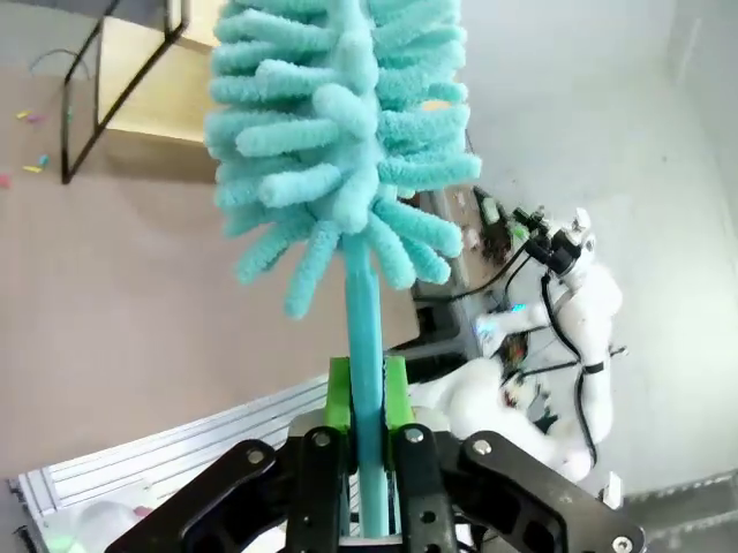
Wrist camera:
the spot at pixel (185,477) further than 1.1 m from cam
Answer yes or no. No.
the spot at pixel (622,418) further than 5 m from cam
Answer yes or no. No.
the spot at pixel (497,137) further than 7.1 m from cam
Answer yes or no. No.
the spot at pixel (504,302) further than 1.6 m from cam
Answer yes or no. Yes.
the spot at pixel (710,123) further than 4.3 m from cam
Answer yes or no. No.
